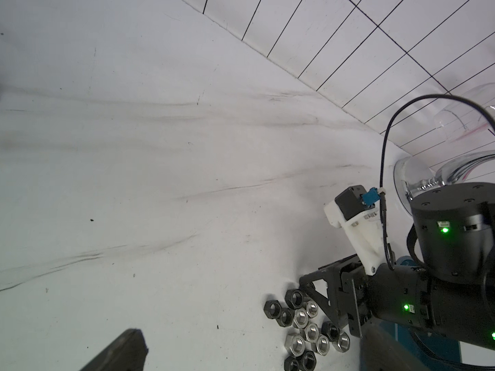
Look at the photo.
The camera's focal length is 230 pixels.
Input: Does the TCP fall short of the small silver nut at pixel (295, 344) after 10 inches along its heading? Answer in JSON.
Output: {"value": false}
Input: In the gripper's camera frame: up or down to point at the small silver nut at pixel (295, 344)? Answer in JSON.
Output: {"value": "down"}
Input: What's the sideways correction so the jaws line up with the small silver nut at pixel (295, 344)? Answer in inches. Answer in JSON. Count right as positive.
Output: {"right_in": 2.8}
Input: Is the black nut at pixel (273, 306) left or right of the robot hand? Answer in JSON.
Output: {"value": "right"}
